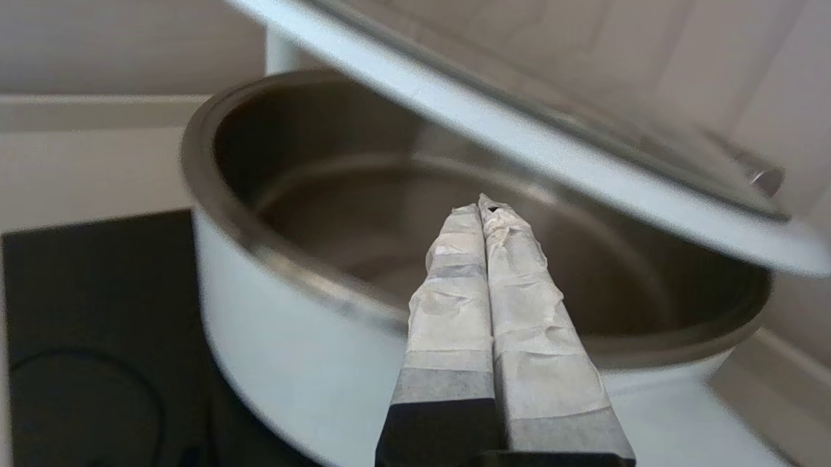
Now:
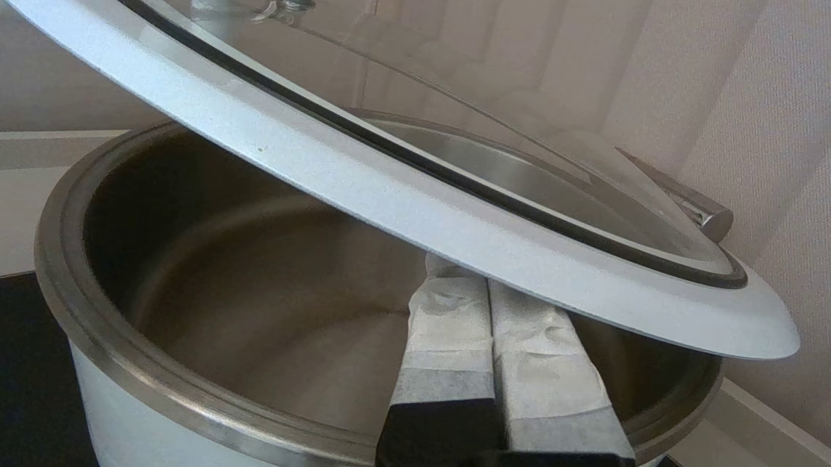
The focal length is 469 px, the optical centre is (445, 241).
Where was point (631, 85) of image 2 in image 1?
[689, 45]
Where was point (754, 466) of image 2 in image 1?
[784, 406]
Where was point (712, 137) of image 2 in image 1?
[768, 97]
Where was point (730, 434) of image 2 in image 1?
[763, 378]
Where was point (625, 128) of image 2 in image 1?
[680, 88]
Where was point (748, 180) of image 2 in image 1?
[800, 139]
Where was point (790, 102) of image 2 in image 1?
out of view
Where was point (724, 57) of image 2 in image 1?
[786, 17]
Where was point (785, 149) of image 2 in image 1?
out of view
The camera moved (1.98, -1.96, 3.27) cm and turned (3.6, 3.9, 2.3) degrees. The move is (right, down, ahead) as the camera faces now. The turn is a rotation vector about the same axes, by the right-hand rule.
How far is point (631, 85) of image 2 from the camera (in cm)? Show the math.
Match in image 1: (689, 45)
Lens distortion: small
Corrected for the turn = (689, 45) rotated by (-3.6, -3.9, -2.3) degrees = (638, 76)
Shift in y = 76 − 85 = -9 px, too small to triangulate
Estimated depth ≈ 37.6 cm
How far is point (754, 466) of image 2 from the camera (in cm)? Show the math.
Match in image 1: (784, 406)
Lens distortion: small
Corrected for the turn = (784, 406) rotated by (-3.6, -3.9, -2.3) degrees = (751, 418)
Shift in y = 418 − 466 = -48 px
Pixels from centre = 418 − 241 = 177 px
Depth = (focal length × move down − pixels from centre × move ahead) / shift = (469 × (-1.96) − 177 × 3.27) / (-48) = (-919.24 − 578.79) / (-48) = -1498.03 / (-48) = 31.2 cm
